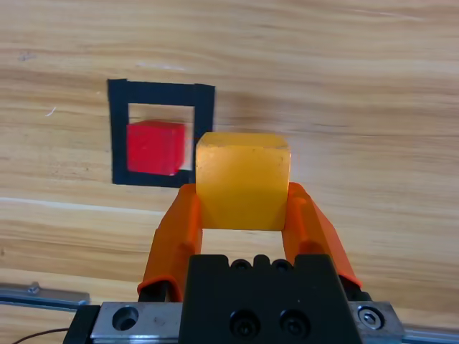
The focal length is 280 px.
How wide does the hand have to open to take the yellow cube at (242, 168) (cm)? No need to be exact. Best guess: 4 cm.
Tell me how far into the scene the red cube at (155, 142) sits, measured from the camera. [cm] No need to be exact. It's roughly 23 cm from the lens.
From the red cube at (155, 142), how far is the yellow cube at (242, 168) (cm)? No need to be exact. That's roughly 13 cm.
